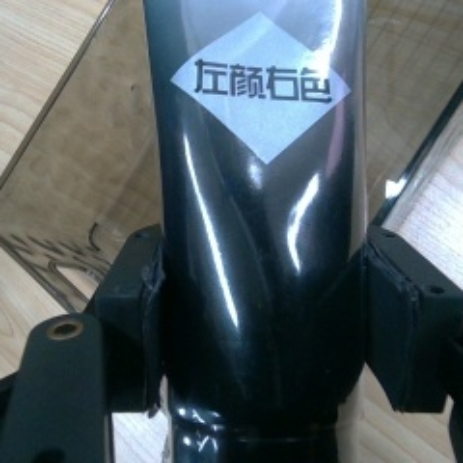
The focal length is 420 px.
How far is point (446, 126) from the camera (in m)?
0.13
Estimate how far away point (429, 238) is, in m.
0.19
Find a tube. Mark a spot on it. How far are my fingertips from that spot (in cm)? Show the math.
Where the fingertips would meet: pixel (258, 255), depth ≈ 11.2 cm
Tube: pixel (255, 62), depth ≈ 7.3 cm
Forward = object depth − fingertip depth = 7.3 − 11.2 = -3.9 cm
Right of the fingertips ≈ -0.4 cm
Down from the fingertips ≈ -3.6 cm
Total distance = √(forward² + right² + down²) = √((-3.9)² + (-0.4)² + (-3.6)²) = 5.3 cm
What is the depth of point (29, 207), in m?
0.22
